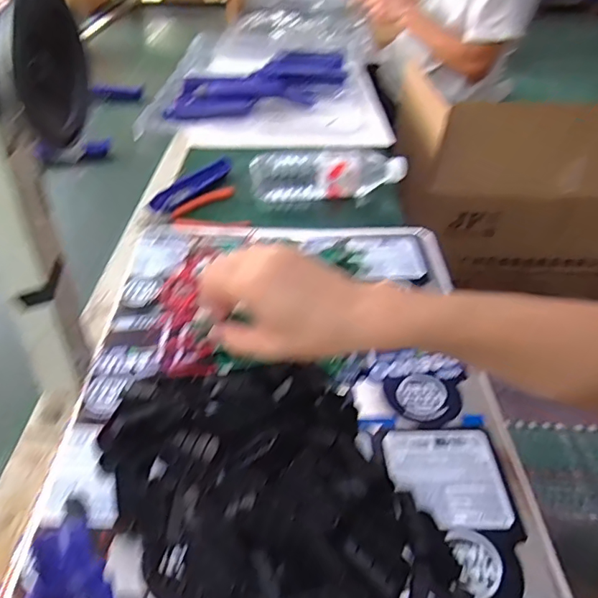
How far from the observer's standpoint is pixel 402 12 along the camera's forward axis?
4.434 ft

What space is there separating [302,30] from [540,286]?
985 millimetres

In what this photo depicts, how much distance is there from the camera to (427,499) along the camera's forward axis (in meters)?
0.41

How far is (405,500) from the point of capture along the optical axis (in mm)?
396

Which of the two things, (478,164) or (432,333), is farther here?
(478,164)

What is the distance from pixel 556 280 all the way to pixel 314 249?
78.0 centimetres

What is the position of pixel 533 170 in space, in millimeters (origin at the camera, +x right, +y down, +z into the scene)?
(501, -278, 1127)

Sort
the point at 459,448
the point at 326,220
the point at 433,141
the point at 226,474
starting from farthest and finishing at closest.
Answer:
the point at 433,141 > the point at 326,220 > the point at 459,448 > the point at 226,474

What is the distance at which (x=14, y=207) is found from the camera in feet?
1.13

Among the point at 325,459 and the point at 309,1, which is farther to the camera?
the point at 309,1

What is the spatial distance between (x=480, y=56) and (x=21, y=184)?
126.5cm

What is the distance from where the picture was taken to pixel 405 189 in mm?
1049

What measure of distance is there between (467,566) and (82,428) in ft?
1.04

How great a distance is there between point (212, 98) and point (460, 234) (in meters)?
0.59

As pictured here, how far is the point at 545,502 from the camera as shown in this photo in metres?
0.71

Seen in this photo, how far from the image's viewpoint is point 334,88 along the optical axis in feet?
3.57

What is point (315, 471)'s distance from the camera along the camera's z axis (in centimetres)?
38.5

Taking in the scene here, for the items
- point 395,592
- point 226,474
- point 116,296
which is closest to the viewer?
point 395,592

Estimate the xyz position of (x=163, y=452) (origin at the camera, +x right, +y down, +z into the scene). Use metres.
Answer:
(-0.109, 0.123, 0.412)

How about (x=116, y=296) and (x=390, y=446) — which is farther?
(x=116, y=296)

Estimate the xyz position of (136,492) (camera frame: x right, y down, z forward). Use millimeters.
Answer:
(-125, 148, 396)

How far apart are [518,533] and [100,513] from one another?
1.005 ft

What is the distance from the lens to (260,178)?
736 millimetres
